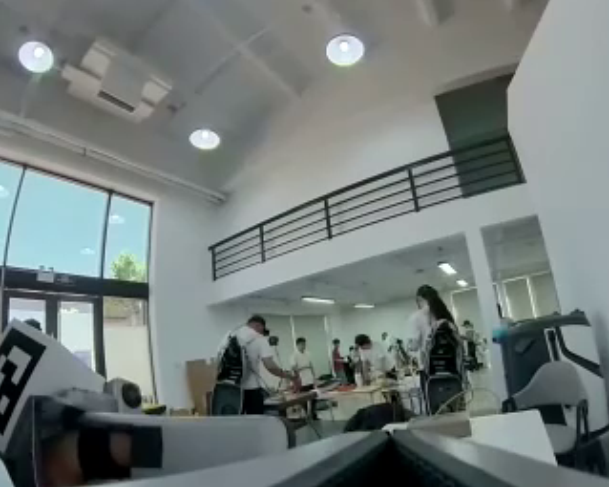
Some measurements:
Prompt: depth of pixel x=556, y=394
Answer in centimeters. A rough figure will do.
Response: 109 cm

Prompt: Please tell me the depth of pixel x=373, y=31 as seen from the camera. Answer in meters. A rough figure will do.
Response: 4.28 m

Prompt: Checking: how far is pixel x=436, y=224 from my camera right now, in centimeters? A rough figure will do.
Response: 364 cm

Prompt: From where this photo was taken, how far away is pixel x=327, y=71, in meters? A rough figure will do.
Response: 4.93 m

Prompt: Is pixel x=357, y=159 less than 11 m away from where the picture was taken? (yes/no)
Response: Yes

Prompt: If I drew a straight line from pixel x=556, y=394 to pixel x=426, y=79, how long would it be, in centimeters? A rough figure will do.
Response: 476 cm

